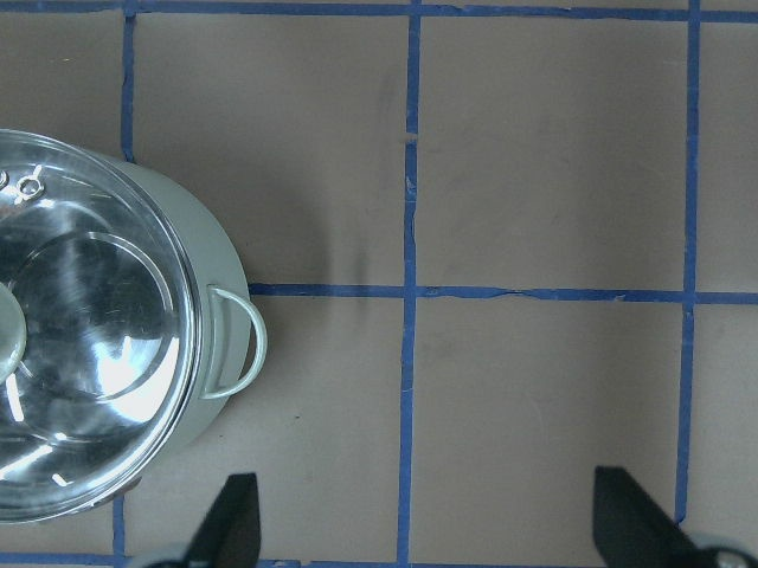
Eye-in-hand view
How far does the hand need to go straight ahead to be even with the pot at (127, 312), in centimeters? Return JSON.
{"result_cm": 26.7}

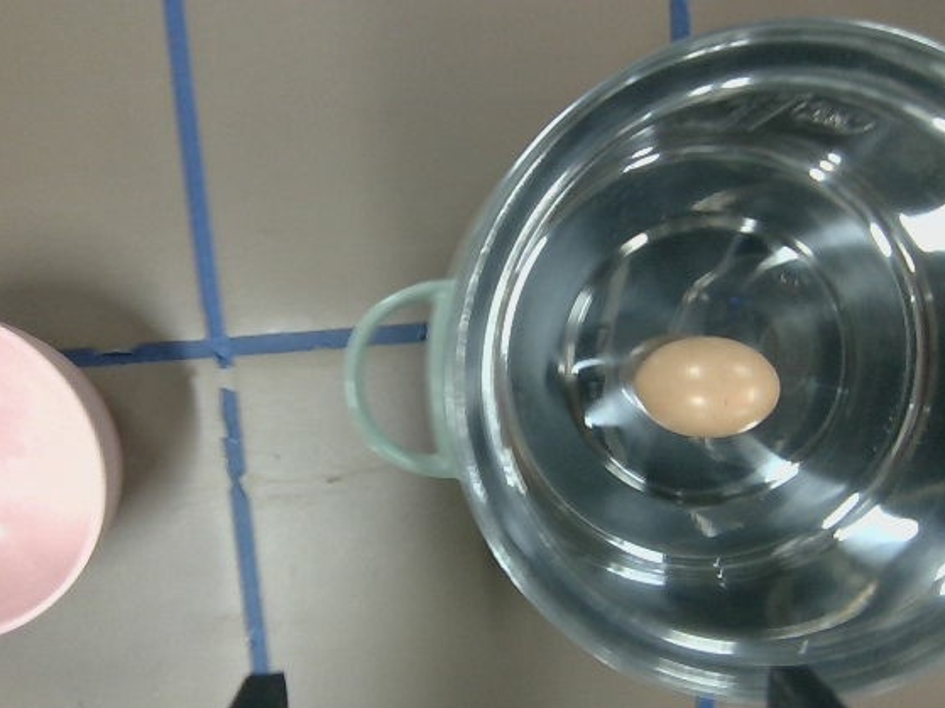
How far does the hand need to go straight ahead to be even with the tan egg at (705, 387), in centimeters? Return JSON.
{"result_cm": 17.1}

